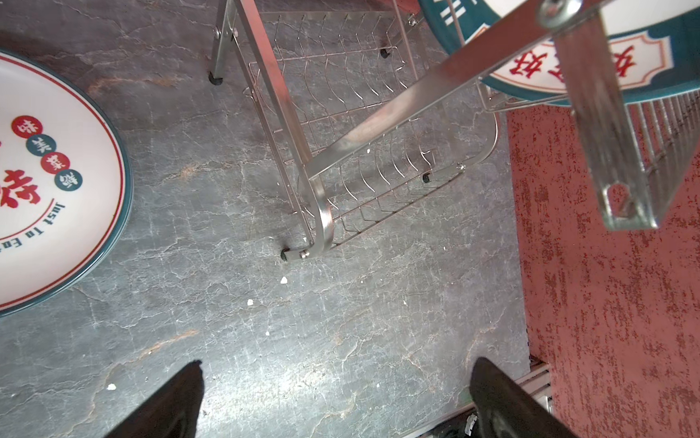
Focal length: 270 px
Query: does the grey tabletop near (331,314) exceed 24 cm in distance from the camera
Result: yes
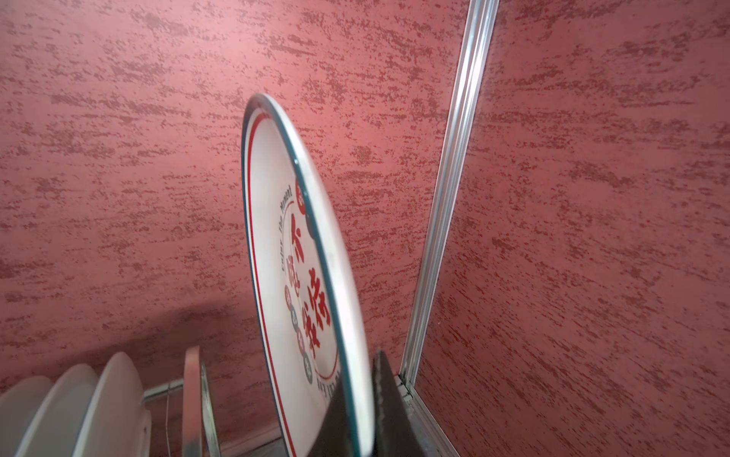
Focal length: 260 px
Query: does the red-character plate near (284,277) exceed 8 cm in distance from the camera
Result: yes
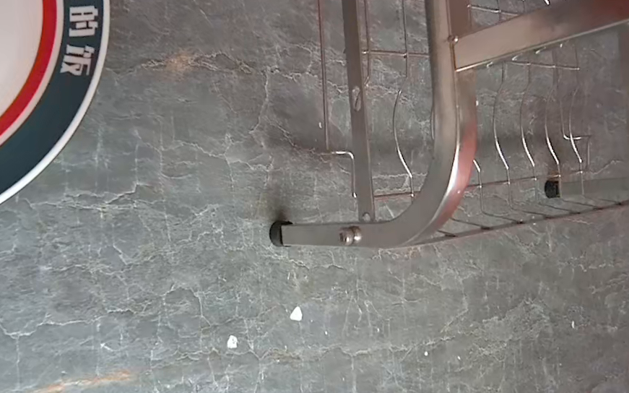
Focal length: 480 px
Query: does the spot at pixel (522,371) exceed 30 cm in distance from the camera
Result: yes
